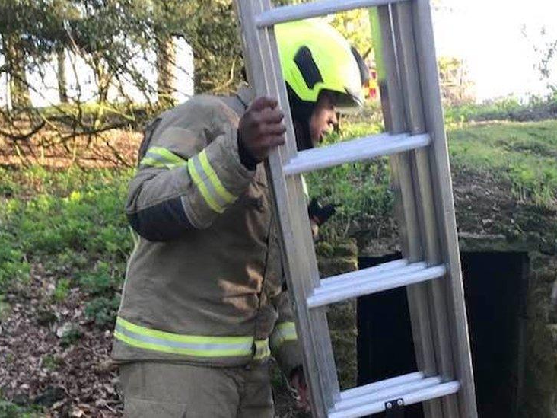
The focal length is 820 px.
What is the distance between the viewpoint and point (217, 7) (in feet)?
25.0

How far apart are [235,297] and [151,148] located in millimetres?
554

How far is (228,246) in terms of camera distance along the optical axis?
2601 mm

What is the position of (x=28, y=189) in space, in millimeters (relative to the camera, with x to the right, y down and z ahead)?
(-2272, -173, 7547)

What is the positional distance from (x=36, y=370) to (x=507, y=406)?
10.4ft

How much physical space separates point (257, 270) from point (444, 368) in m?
0.67

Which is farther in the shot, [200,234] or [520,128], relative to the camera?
[520,128]

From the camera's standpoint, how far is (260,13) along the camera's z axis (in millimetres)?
2113

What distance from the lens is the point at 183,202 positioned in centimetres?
224

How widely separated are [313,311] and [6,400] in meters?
2.72

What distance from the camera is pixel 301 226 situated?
232 cm

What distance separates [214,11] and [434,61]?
5731 millimetres

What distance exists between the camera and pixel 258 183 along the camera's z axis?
262cm

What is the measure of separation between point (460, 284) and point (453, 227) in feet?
0.59

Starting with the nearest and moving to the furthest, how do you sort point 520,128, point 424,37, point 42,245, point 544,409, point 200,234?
1. point 424,37
2. point 200,234
3. point 544,409
4. point 42,245
5. point 520,128

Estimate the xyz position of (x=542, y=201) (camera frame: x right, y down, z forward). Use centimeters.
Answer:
(165, -5, 511)

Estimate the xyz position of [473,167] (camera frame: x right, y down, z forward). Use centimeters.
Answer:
(138, -30, 578)

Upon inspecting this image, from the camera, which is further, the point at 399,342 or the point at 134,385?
the point at 399,342

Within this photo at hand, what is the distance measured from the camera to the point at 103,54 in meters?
7.59

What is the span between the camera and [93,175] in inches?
318

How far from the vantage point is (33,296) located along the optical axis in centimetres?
523

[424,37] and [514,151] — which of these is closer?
[424,37]

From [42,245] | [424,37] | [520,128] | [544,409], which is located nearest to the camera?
[424,37]
